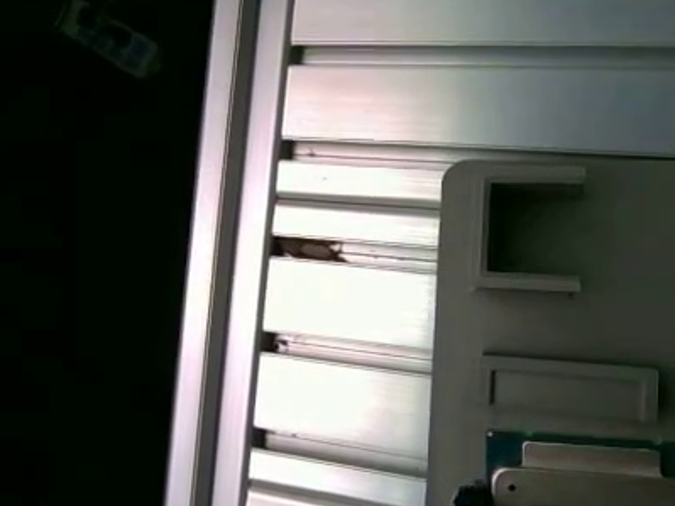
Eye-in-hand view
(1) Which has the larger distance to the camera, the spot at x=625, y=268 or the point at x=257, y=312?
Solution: point at x=257, y=312
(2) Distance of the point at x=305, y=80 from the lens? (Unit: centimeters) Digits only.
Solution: 25.7
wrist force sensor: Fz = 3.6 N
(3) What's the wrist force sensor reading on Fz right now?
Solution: 3.6 N
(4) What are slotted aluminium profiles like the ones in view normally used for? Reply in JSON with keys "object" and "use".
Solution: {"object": "slotted aluminium profile", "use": "building frames and work surfaces, with parts fastened into the slots"}
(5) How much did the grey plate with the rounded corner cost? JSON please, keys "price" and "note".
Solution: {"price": null, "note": "can't tell the price from a photo"}
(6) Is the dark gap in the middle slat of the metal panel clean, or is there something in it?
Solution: It isn't clean; there's some brownish, ragged material in it.
